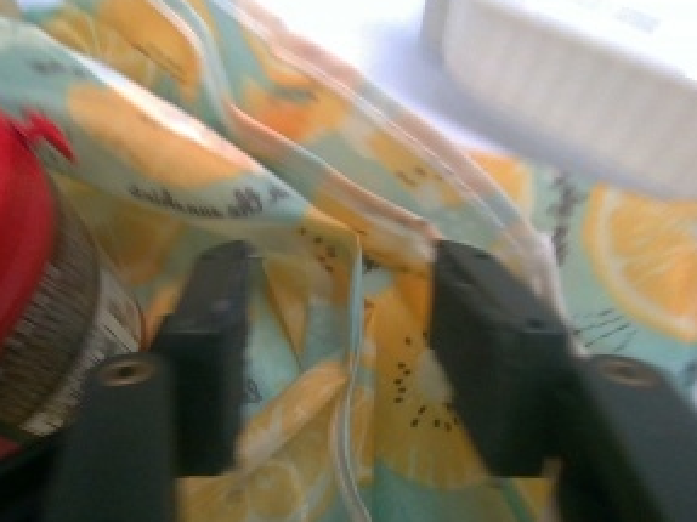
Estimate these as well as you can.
sensor-to-ribbed wall at pixel x=632, y=98 distance (cm) ... 14.4
range to pixel x=503, y=486 (cm) ... 9.3
pixel x=659, y=52 camera distance (cm) ... 19.5
which farther pixel x=574, y=8 vs pixel x=278, y=246 ... pixel x=574, y=8
pixel x=469, y=338 → the ribbed wall at pixel x=632, y=98 length (cm) ... 10.0
